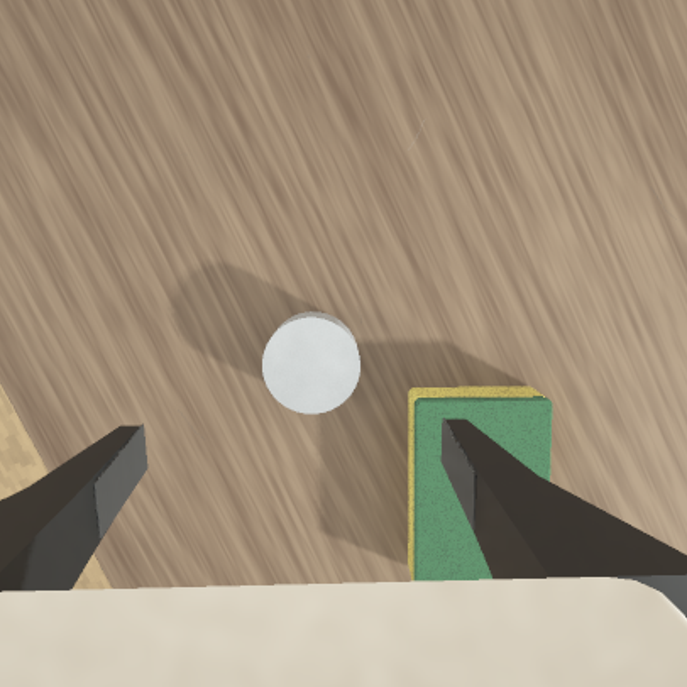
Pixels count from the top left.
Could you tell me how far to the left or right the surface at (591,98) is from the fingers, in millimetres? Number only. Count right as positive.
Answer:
157
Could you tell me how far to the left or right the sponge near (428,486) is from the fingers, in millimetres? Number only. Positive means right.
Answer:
65
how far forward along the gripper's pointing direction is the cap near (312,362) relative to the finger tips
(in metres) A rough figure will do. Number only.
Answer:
0.11
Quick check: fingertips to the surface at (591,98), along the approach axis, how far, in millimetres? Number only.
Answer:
150
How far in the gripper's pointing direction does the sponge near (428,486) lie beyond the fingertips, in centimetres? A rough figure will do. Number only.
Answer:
11
